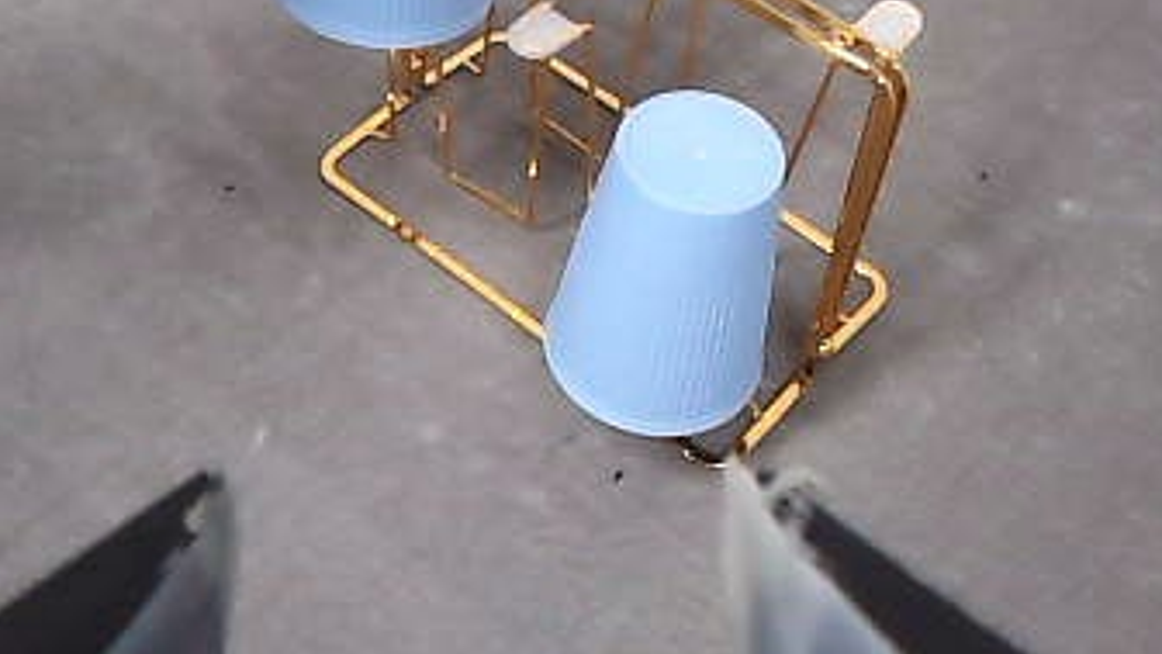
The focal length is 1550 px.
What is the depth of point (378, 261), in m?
0.650
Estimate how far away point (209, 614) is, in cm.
11.8
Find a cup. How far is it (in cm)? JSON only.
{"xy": [658, 320], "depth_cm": 52.0}
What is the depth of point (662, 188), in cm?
49.1
